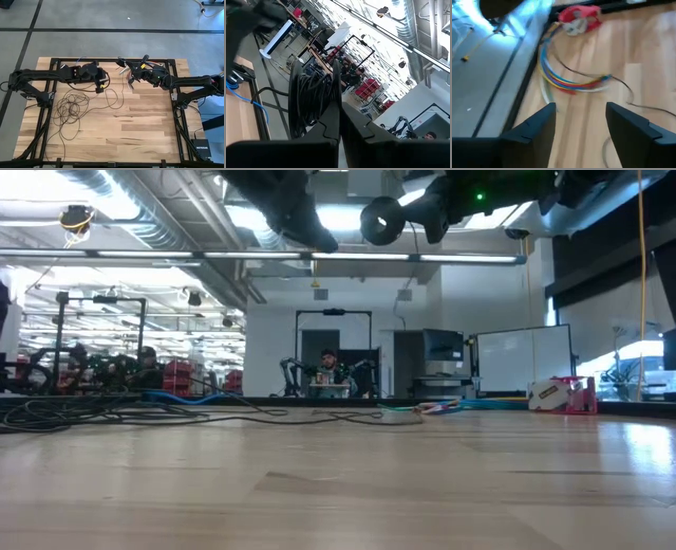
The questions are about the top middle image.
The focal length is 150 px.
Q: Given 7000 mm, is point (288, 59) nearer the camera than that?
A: Yep
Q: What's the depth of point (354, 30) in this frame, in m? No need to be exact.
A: Roughly 4.71 m
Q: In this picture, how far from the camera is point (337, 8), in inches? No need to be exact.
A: Roughly 185 in
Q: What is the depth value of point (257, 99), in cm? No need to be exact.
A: Roughly 54 cm
